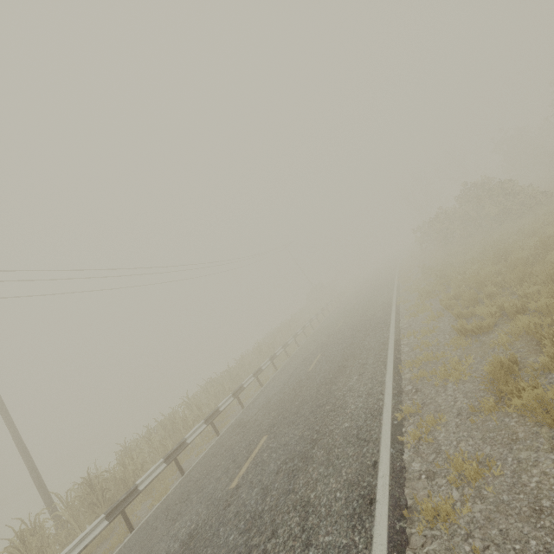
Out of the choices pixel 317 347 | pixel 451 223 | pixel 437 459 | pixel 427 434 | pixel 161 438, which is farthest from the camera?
pixel 451 223

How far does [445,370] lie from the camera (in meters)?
5.96

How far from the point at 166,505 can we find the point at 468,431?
25.5 ft

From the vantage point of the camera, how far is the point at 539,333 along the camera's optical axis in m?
4.82

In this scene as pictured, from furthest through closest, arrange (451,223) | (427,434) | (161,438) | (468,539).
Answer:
(451,223), (161,438), (427,434), (468,539)

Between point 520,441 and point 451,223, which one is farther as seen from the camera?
point 451,223

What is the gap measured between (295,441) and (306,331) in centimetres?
1998

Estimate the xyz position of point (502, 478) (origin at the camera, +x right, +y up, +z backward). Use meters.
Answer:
(2.61, -2.33, -3.21)

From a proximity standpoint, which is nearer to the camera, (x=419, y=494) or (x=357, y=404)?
(x=419, y=494)

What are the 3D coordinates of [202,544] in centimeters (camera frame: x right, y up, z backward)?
(-129, -465, -483)

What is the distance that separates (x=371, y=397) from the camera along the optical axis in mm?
6398

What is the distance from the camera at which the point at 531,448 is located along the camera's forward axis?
3326mm

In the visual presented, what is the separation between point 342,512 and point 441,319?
6982mm

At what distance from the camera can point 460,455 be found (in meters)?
3.62

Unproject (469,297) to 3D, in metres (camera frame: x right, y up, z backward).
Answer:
(5.73, -0.61, -8.24)

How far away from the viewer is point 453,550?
2818 millimetres

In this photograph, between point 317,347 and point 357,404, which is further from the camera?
point 317,347

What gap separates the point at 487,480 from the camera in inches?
129

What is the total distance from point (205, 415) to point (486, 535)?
12324 millimetres

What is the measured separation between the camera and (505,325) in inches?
250

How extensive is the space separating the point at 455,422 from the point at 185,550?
5.18 metres
